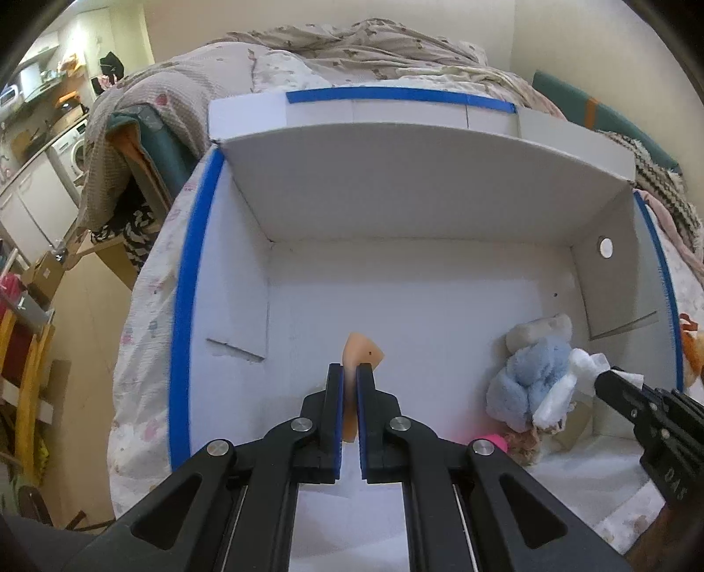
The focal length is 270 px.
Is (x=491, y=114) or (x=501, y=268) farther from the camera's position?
(x=491, y=114)

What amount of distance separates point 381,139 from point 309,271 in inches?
5.12

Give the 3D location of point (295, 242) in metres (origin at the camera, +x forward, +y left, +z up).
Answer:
(0.242, 0.049, 0.052)

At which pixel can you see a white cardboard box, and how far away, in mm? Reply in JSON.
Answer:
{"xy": [396, 206], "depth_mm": 196}

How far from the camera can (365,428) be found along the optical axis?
0.263 ft

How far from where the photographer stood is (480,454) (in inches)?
2.36

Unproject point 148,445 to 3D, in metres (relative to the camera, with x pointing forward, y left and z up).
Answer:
(0.175, 0.189, -0.137)

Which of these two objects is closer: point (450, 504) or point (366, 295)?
point (450, 504)

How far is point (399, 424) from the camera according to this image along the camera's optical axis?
78 mm

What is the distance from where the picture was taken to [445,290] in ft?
0.732

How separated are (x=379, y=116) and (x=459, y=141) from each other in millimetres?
228

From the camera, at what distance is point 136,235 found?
1.511ft

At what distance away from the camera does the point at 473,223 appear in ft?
0.693

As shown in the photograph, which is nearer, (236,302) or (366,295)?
(236,302)

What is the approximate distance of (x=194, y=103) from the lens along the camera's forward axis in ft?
1.048

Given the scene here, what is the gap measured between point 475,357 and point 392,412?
0.478 ft

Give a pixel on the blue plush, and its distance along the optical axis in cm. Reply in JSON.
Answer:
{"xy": [528, 378], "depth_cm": 16.3}

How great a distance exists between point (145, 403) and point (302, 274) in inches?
8.17

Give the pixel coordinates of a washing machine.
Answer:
(73,149)

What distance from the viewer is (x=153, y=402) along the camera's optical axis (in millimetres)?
201

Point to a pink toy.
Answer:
(502, 444)
